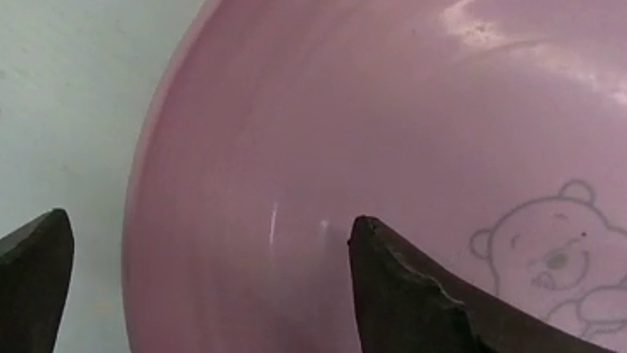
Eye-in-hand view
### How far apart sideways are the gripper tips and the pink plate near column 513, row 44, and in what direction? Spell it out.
Three inches right.

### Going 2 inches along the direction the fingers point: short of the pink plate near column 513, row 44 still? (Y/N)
N.

